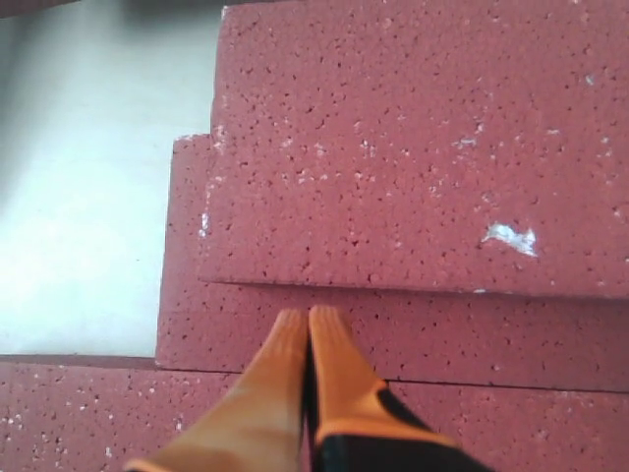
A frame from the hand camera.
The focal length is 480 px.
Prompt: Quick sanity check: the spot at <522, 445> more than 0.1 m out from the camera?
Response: Yes.

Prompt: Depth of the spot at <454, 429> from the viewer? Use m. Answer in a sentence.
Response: From the viewpoint of this photo, the spot at <454, 429> is 0.208 m away.

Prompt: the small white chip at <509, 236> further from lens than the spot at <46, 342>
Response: No.

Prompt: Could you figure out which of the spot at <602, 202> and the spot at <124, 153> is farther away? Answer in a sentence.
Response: Given the spot at <602, 202> and the spot at <124, 153>, the farther one from the lens is the spot at <124, 153>.

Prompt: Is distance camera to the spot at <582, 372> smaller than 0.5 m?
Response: Yes.

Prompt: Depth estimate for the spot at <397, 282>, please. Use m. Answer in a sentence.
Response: The distance between the lens and the spot at <397, 282> is 0.176 m.

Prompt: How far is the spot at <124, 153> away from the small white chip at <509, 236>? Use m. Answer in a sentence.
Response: The distance of the spot at <124, 153> from the small white chip at <509, 236> is about 0.241 m.

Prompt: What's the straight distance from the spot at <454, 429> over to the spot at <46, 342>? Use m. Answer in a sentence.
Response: As the crow flies, the spot at <454, 429> to the spot at <46, 342> is 0.238 m.

